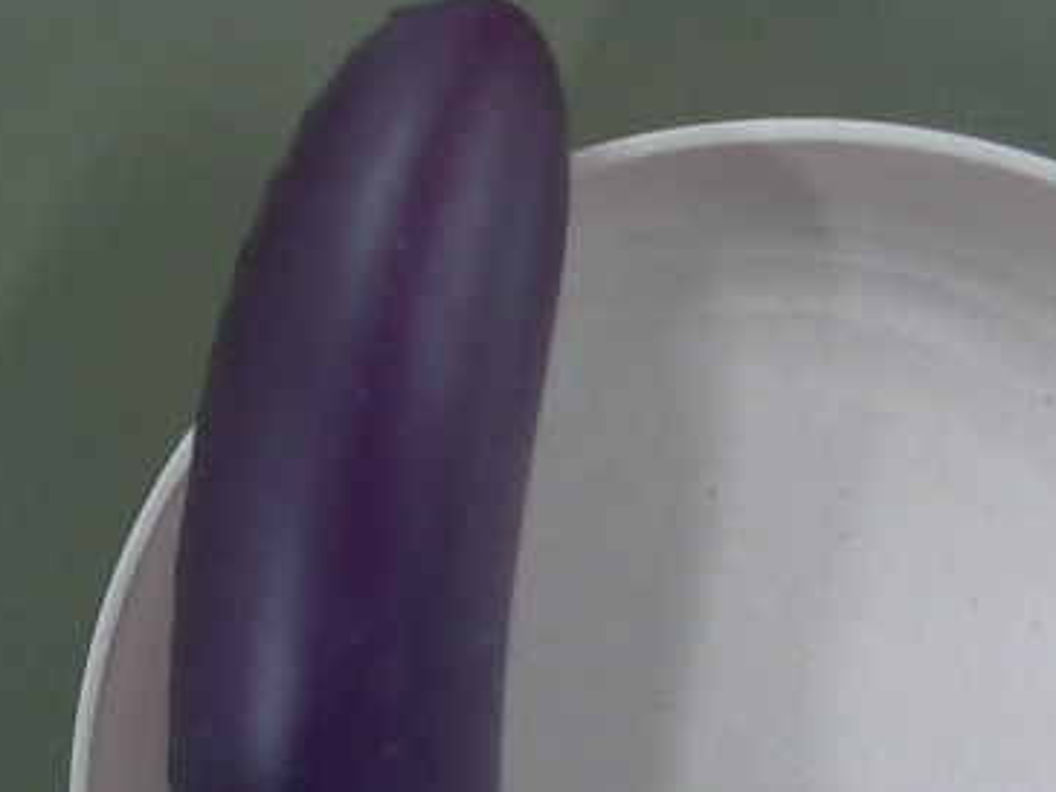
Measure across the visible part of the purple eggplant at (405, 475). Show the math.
Physical span ≈ 3.8 cm
Edges: (196, 456), (522, 487)
Apparent span = √((522 − 196)² + (487 − 456)²) = 327 px
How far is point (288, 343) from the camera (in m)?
0.147
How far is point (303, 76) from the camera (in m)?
0.215
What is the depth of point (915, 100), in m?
0.205
